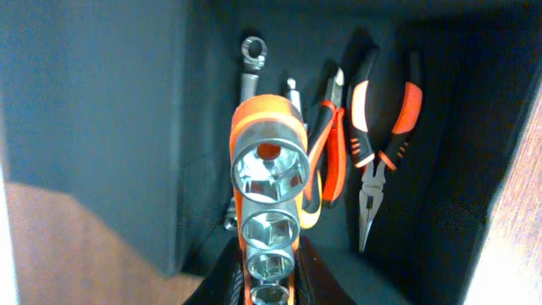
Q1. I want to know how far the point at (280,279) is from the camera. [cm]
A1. 8.2 cm

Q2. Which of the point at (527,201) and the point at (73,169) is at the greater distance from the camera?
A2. the point at (73,169)

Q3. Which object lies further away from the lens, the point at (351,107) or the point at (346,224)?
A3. the point at (346,224)

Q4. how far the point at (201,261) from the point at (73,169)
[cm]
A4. 18.0 cm

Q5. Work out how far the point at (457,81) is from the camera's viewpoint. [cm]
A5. 19.9 cm

